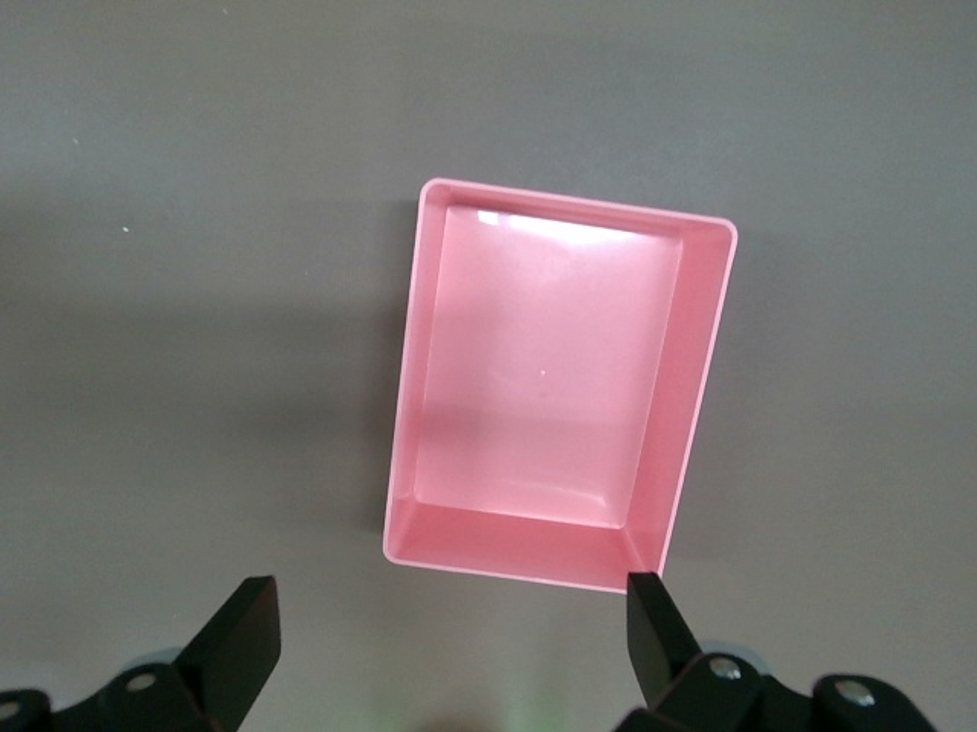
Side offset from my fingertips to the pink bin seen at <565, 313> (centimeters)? 8.3 cm right
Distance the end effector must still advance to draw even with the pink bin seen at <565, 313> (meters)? 0.398 m
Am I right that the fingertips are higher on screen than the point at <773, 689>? yes
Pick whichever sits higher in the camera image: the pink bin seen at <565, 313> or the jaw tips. the pink bin seen at <565, 313>
